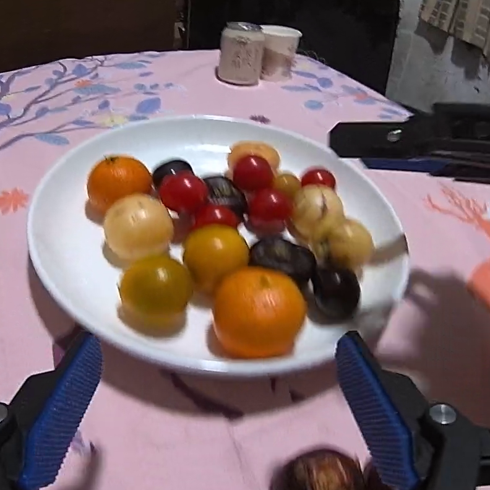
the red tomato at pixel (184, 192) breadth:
3 centimetres
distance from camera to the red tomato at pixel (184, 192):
24 centimetres
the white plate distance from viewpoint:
22 centimetres
